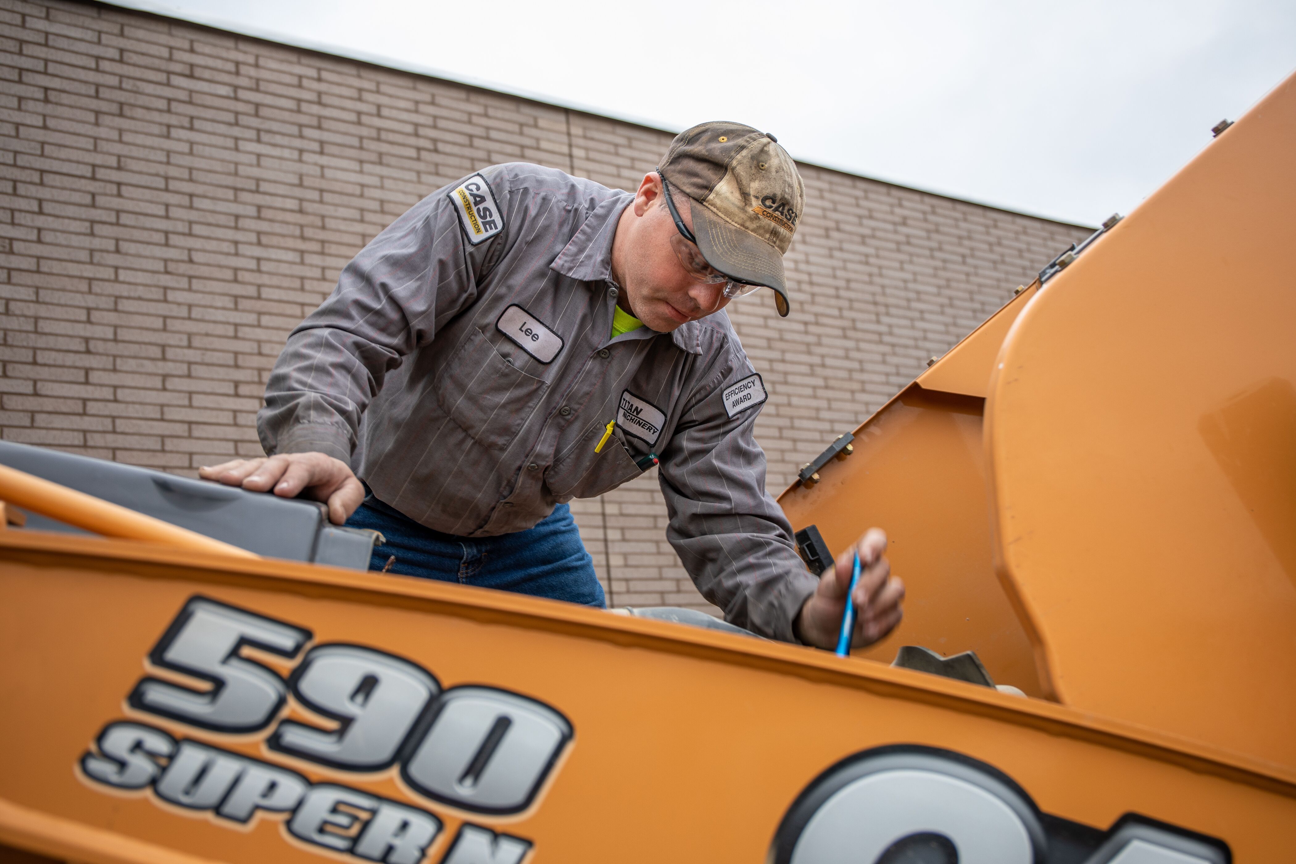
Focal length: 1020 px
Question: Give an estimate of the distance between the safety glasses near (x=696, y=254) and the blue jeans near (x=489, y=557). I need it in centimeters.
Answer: The direct distance between the safety glasses near (x=696, y=254) and the blue jeans near (x=489, y=557) works out to 53.3 centimeters.

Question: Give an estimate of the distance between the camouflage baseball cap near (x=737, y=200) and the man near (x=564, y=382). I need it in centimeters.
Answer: The direct distance between the camouflage baseball cap near (x=737, y=200) and the man near (x=564, y=382) works out to 31.8 centimeters.

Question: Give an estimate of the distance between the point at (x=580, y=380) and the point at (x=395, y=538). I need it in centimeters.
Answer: The direct distance between the point at (x=580, y=380) and the point at (x=395, y=538) works out to 33.0 centimeters.

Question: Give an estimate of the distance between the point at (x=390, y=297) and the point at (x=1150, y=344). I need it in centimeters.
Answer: The direct distance between the point at (x=390, y=297) and the point at (x=1150, y=344) works out to 81.6 centimeters.

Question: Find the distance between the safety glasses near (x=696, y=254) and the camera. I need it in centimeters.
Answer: In camera coordinates, the safety glasses near (x=696, y=254) has a depth of 116.9 centimeters.

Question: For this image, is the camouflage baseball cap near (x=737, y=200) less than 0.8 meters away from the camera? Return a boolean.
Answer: False

